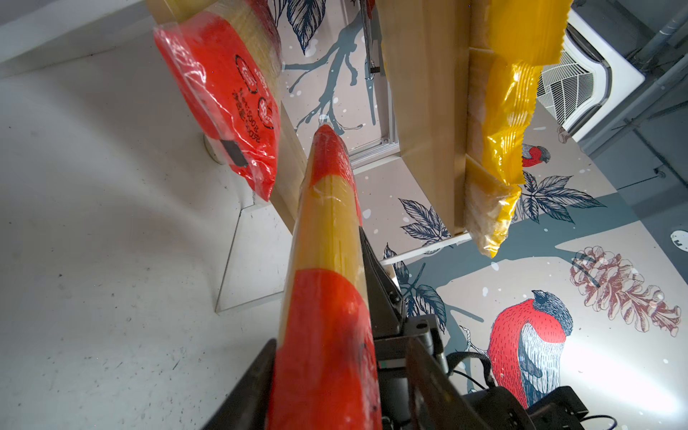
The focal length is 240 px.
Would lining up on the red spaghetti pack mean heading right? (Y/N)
N.
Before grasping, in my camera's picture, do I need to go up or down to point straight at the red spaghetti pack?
Up.
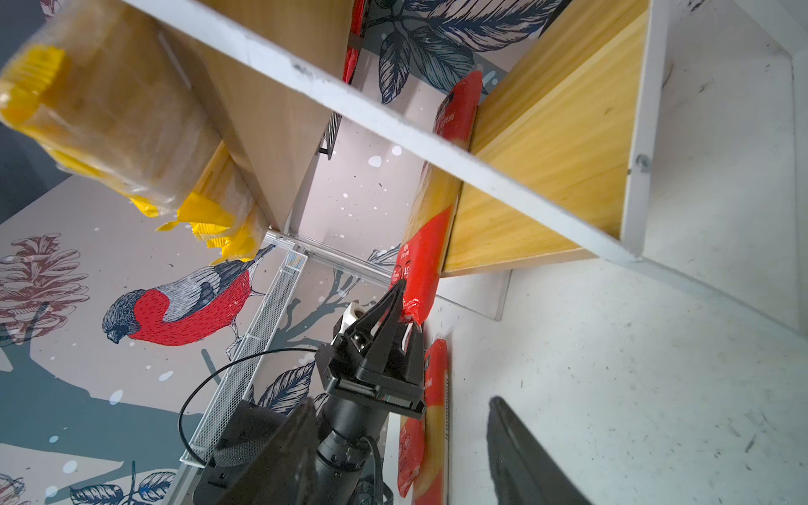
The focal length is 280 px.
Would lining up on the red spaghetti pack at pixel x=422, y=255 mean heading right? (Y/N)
Y.
